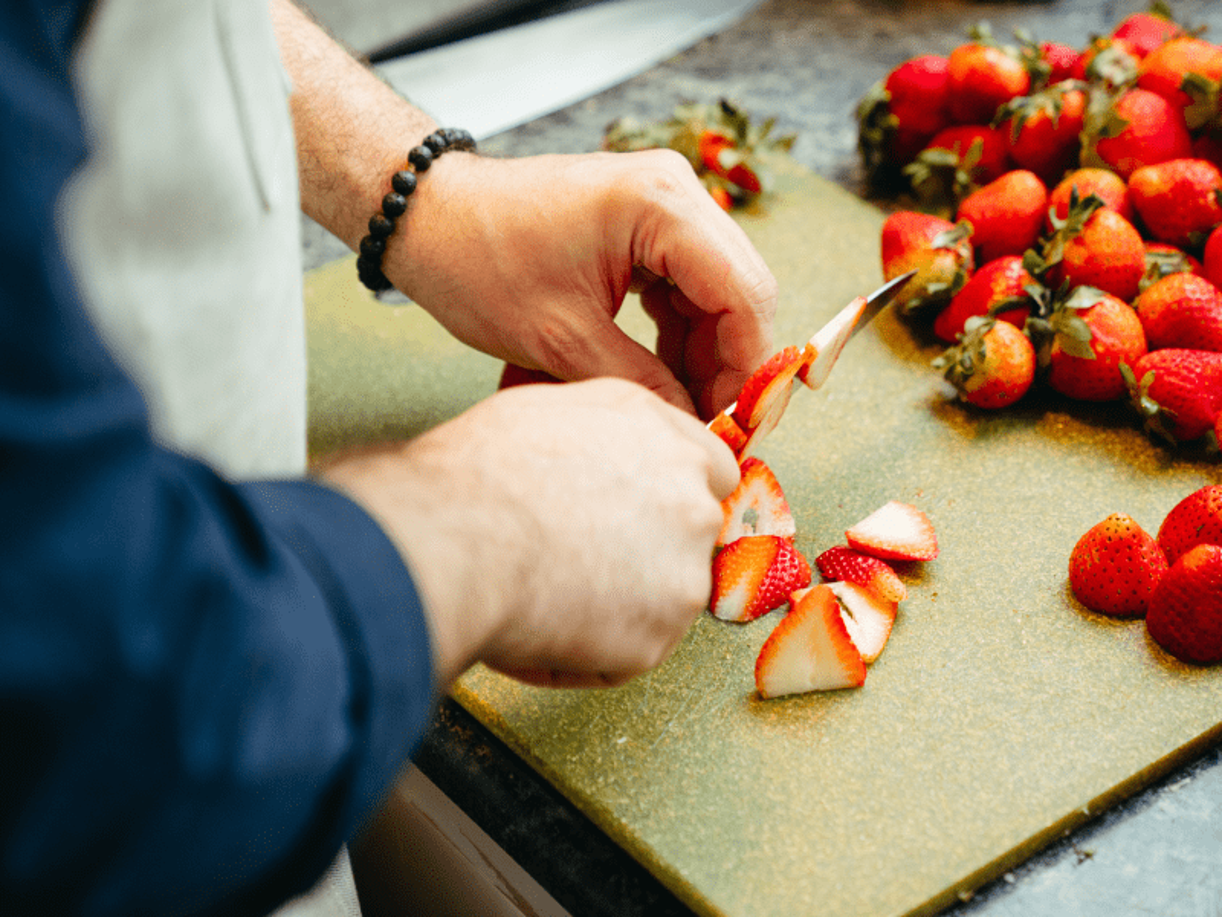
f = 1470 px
Operator: i need the depth for the beaded bracelet
[1] 0.90 meters
[2] 0.53 meters
Robot: 2
Operator: Work out how far the knife @ (804, 370) is from the camera's viewpoint.
[1] 0.17 meters
[2] 0.30 meters
[3] 0.53 meters
[4] 0.10 meters
Robot: 3
Operator: In this picture, how far from the camera is the whole strawberry @ (1092, 251)?
[1] 0.40 meters
[2] 0.57 meters
Robot: 2
Operator: Estimate how far from the lens the strawberry slice @ (810, 650) is.
[1] 0.27 meters
[2] 0.46 meters
Robot: 2
Operator: Can you tell how far the point at (897, 462) is from the camera?
[1] 0.33 meters
[2] 0.55 meters
Robot: 2
Operator: Which lies at a shorter distance from the camera: the point at (792, 434) or the point at (921, 749)?
[1] the point at (792, 434)
[2] the point at (921, 749)
Robot: 2
Operator: What's the camera depth reading for the point at (1221, 531)?
[1] 0.77 meters
[2] 0.48 meters
[3] 0.30 meters
Robot: 2
